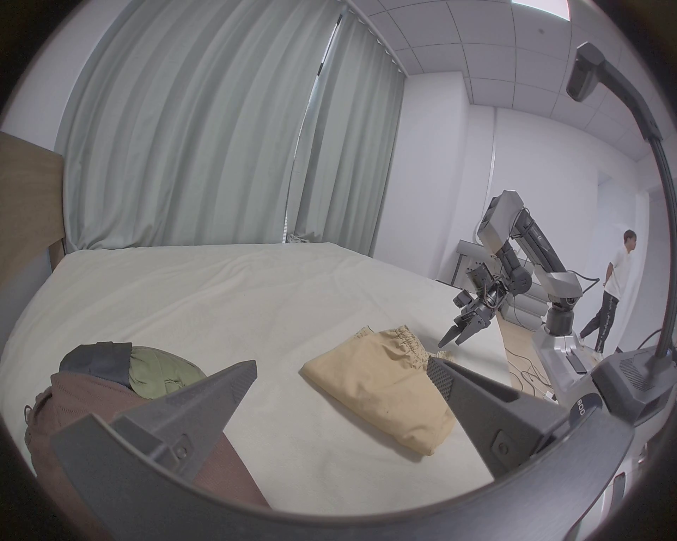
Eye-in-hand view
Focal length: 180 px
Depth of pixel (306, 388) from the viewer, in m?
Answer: 0.274 m or so.
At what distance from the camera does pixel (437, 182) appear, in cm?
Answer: Pixel (437, 182) sits about 187.1 cm away.
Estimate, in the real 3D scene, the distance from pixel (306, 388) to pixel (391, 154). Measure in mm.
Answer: Roughly 2576 mm in a straight line.
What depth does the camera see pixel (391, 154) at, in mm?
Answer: Estimated at 2070 mm.
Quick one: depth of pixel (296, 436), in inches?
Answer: About 7.5 in.
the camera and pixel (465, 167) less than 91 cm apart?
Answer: nope
